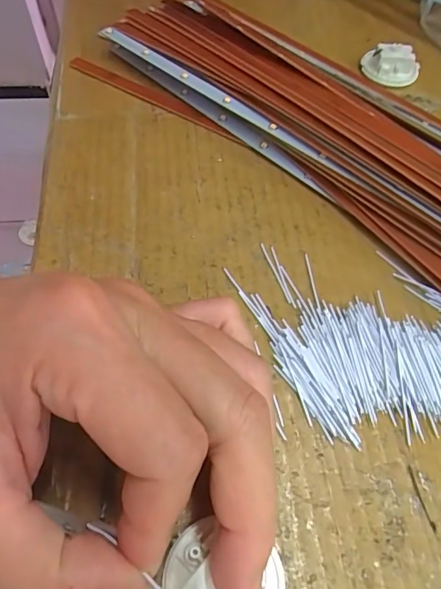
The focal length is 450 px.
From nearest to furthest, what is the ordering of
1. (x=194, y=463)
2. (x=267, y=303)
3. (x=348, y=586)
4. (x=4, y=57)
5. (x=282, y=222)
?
1. (x=194, y=463)
2. (x=348, y=586)
3. (x=267, y=303)
4. (x=282, y=222)
5. (x=4, y=57)

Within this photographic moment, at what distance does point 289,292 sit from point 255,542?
0.115 meters

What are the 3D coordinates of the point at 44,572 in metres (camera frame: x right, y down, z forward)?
(-0.044, 0.069, 0.113)

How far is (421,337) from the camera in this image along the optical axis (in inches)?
7.80

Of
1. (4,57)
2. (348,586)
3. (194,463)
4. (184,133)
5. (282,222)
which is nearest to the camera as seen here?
(194,463)

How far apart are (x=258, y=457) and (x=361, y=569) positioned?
70mm

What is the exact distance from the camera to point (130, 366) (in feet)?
0.371

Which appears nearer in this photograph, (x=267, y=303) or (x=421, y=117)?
(x=267, y=303)

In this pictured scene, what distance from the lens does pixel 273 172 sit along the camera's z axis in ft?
0.829

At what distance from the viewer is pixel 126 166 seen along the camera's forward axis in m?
0.254

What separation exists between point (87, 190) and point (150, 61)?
0.336ft

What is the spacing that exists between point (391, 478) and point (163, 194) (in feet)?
0.561

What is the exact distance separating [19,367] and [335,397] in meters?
0.122

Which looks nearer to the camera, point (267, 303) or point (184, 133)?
point (267, 303)

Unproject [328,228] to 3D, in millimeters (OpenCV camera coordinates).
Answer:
(56, -34, 234)

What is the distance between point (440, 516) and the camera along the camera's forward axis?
0.164 meters

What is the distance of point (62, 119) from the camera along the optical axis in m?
0.273

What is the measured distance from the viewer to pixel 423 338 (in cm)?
19.8

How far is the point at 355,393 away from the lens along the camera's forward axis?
0.183 meters

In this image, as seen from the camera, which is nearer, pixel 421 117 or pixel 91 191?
pixel 91 191

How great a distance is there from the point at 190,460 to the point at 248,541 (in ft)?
0.101

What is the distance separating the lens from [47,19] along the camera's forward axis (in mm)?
1350

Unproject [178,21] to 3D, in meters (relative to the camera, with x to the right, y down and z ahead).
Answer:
(-0.028, -0.179, 0.299)
